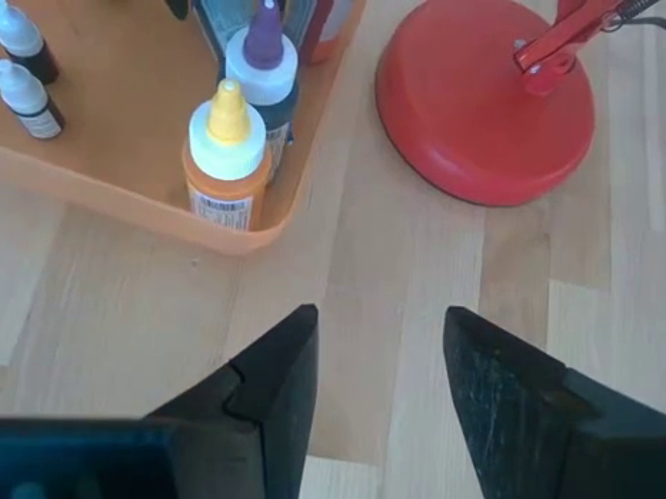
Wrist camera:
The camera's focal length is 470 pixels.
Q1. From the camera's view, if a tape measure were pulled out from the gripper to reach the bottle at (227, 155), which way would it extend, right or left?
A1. Left

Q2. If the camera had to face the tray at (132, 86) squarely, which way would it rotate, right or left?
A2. Left

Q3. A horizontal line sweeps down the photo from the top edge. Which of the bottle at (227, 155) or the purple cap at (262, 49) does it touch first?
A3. The purple cap

